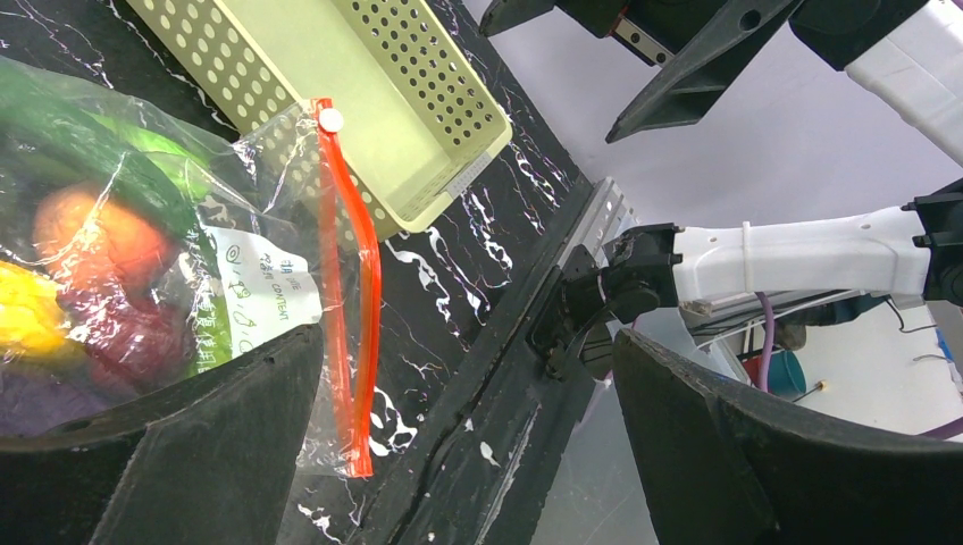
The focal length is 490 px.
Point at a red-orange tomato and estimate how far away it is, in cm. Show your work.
Pixel: (101, 246)
Edges: (69, 288), (123, 207)
Span in the image = sqrt((123 - 69)^2 + (288 - 207)^2) = 97 px
Physical span ≈ 4.5 cm
Distance = focal length * physical span / span in the image = 490 * 4.5 / 97 = 22.7 cm
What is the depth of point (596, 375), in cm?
59.7
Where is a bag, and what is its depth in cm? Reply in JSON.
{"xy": [189, 241], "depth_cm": 25.3}
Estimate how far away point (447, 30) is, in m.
0.625
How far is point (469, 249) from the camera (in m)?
0.517
